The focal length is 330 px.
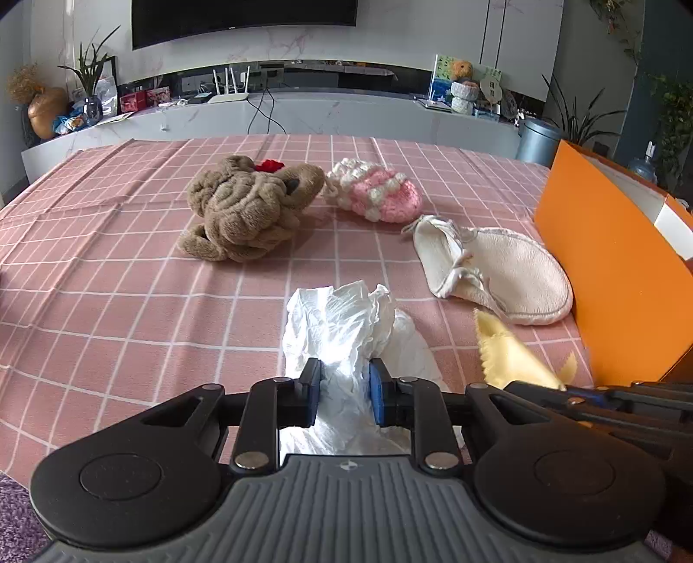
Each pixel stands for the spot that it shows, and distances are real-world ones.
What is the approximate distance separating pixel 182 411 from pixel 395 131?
1.579m

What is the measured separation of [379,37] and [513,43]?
30.14 inches

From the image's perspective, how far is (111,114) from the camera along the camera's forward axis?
1343 millimetres

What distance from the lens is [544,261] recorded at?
0.281 metres

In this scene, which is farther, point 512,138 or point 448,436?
point 512,138

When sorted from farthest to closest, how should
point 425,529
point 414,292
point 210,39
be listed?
point 210,39
point 414,292
point 425,529

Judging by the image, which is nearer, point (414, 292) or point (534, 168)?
point (414, 292)

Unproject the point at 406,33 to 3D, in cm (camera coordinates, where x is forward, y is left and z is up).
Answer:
(125.2, -30.2, 131.3)

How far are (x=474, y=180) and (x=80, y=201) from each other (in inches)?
23.86

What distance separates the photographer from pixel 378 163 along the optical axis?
45.1cm

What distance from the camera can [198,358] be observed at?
0.194 m

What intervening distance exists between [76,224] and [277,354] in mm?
347

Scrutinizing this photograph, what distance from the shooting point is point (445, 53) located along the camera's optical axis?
1.312 meters

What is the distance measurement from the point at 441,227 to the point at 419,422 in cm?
23.1

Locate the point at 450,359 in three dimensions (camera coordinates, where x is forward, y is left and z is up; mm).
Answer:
(208, -70, -48)

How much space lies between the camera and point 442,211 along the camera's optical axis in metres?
0.355

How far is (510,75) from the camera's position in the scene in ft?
4.445

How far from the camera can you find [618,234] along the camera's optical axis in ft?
0.610

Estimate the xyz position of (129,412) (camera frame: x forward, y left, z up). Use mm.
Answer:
(157, 138, -78)

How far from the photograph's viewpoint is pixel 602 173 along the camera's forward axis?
208mm

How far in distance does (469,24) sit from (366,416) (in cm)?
190.5

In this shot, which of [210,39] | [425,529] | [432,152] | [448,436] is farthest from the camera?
[210,39]

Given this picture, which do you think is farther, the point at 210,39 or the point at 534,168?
the point at 210,39
